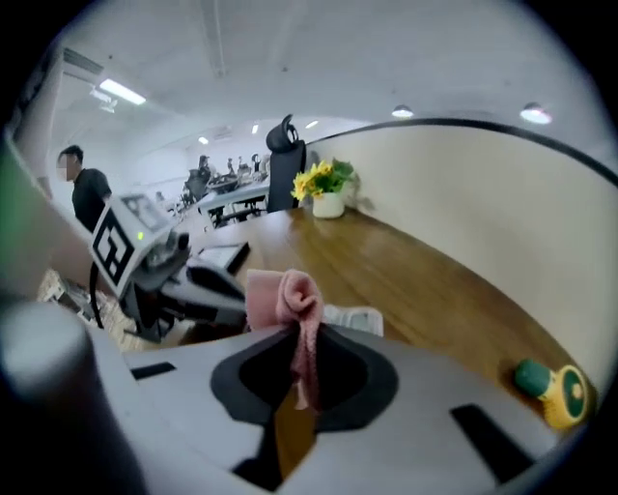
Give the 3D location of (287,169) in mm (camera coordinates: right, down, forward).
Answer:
(-120, -431, 715)

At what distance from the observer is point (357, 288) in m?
0.220

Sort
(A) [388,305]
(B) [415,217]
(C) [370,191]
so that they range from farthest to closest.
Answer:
(C) [370,191], (B) [415,217], (A) [388,305]

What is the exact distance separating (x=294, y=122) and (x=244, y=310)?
4844mm

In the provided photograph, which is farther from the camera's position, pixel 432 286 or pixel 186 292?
pixel 432 286

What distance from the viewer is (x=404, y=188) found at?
0.310 m

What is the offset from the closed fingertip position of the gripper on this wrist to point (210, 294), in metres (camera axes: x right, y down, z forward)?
(-0.100, -0.006, 0.028)

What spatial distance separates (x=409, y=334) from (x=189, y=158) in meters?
5.826

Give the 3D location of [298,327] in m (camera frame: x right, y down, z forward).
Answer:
(-0.008, 0.056, 0.099)

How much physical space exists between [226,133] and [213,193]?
3.715 metres

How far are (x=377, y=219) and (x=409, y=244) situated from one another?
0.146 m

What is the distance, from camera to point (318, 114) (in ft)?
9.442

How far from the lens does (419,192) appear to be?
277mm

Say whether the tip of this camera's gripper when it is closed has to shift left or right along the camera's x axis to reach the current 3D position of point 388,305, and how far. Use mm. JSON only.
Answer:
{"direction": "right", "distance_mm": 119}

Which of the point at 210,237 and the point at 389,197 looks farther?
the point at 210,237

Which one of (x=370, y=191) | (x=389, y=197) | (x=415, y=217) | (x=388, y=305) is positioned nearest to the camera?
(x=388, y=305)

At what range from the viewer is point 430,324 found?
14.9 centimetres

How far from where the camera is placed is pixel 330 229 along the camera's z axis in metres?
0.398

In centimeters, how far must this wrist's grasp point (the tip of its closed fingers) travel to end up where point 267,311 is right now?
2.7

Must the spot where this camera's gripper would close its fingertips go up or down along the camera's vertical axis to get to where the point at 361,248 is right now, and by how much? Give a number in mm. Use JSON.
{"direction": "up", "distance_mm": 56}

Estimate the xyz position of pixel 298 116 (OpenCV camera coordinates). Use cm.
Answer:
(-27.5, -334.5, 288.4)

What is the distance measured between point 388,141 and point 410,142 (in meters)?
0.067

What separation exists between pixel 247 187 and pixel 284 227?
1115mm

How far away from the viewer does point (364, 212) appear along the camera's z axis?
472mm

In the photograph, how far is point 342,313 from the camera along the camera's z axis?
163 mm

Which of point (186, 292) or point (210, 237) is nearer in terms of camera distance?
point (186, 292)

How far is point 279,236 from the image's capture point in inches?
15.59
